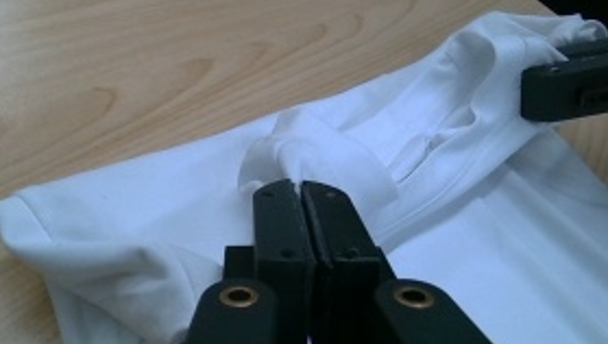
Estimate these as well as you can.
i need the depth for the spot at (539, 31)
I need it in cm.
21.3 cm
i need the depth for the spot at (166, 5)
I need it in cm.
22.8 cm
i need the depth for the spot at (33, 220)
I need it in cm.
10.6 cm
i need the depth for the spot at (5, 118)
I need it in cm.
15.3 cm
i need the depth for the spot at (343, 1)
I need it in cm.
29.7 cm
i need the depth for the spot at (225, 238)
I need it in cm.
15.1 cm
